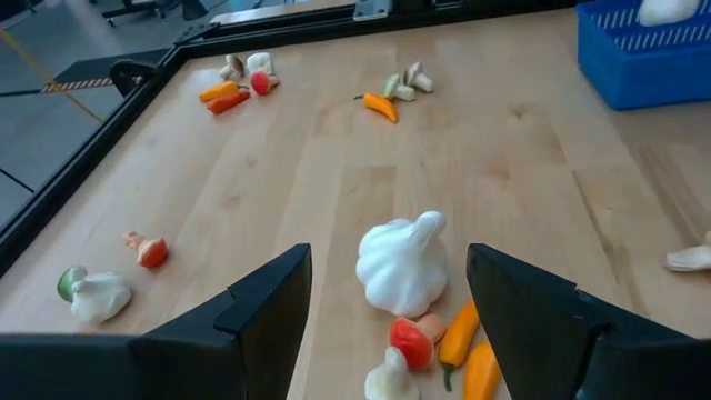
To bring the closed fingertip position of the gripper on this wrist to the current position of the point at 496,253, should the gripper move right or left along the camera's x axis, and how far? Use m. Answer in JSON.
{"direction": "right", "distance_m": 0.027}

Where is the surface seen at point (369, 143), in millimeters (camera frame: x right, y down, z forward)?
(11, -58, 351)

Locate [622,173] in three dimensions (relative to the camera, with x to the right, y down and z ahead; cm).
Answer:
(20.1, -2.3, 27.2)

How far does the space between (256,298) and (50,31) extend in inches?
212.16

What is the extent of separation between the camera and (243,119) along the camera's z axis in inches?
16.69

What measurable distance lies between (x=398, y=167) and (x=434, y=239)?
0.433 feet

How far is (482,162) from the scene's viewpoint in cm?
30.6

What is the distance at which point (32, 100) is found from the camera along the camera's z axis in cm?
274.6

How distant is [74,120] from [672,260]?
3087 mm

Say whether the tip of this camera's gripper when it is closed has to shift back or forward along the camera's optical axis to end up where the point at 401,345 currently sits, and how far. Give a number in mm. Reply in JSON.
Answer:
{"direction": "forward", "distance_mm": 86}

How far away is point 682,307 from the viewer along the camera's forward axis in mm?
202

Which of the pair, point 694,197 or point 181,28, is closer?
point 694,197

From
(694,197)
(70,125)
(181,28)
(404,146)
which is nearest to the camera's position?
(694,197)

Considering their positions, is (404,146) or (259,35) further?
(259,35)

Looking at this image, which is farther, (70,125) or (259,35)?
(70,125)

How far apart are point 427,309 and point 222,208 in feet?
0.670

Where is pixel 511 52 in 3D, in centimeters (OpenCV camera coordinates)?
(17.8, -17.5, 41.5)

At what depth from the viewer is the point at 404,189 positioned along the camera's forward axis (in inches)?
11.92

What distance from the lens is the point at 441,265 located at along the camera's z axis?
0.217 metres

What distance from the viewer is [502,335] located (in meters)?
0.087

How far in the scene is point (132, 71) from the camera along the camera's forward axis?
1.693 feet

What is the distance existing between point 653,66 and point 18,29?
5.957 meters

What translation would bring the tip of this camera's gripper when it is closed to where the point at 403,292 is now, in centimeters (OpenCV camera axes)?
(1.6, 3.2, 9.8)

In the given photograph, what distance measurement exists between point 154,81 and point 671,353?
60.4 cm

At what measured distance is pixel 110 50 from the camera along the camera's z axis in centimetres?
313.8

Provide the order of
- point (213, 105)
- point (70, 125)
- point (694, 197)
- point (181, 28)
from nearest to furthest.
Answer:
point (694, 197) → point (213, 105) → point (70, 125) → point (181, 28)

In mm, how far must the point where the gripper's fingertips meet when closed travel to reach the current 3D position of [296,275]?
34
